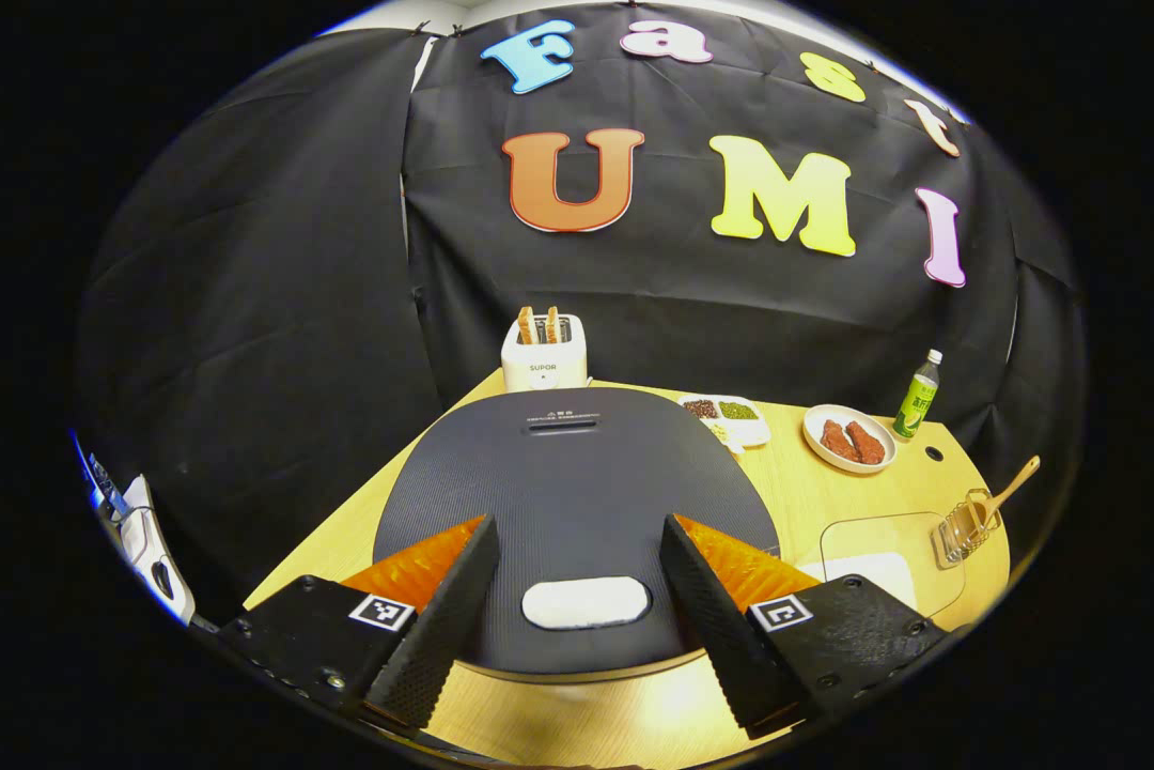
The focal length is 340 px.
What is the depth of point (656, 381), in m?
0.748
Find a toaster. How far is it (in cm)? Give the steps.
Location: (544, 367)
Endpoints: (502, 355), (586, 350)
Size in pixels = √((586 − 502)² + (355 − 350)²) = 84 px
Real size ≈ 11.8 cm
Depth = focal length × real size / size in pixels = 340 × 11.8 / 84 = 47.8 cm
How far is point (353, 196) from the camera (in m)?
0.496
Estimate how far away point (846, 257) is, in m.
0.515
